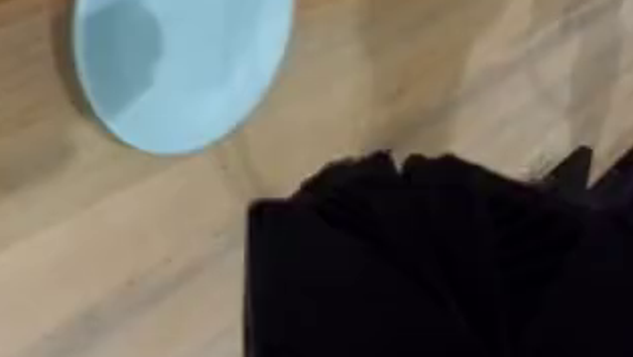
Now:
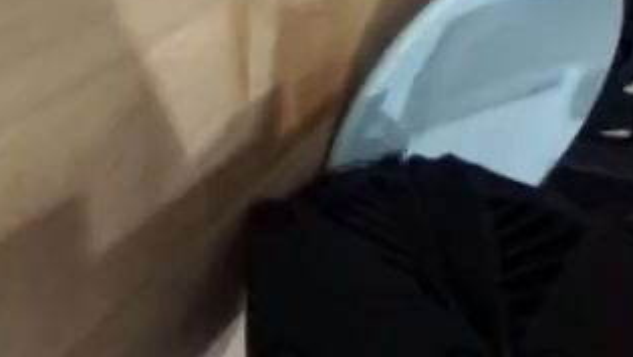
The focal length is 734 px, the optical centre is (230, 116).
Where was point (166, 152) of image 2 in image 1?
out of view
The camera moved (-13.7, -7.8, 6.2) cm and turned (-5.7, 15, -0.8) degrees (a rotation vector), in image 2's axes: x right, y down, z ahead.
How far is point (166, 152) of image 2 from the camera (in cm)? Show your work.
Match in image 1: out of view, so can't triangulate
Depth by eye ~ 11.6 cm
